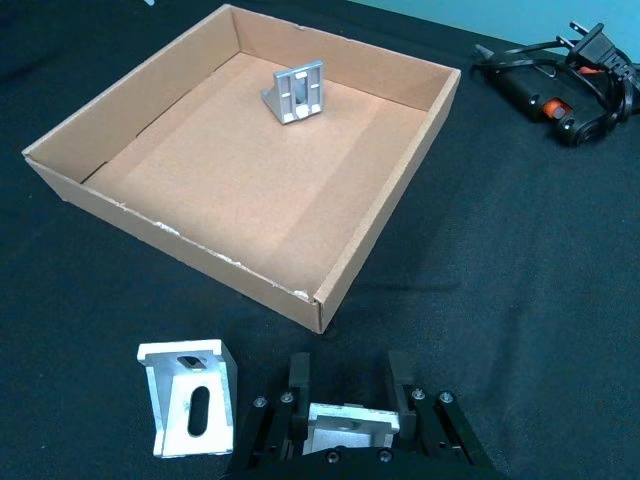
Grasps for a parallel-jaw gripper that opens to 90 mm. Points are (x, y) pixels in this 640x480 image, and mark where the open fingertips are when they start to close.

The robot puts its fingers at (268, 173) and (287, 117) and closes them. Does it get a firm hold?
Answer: No

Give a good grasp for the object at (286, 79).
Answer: [[256, 126], [337, 83]]

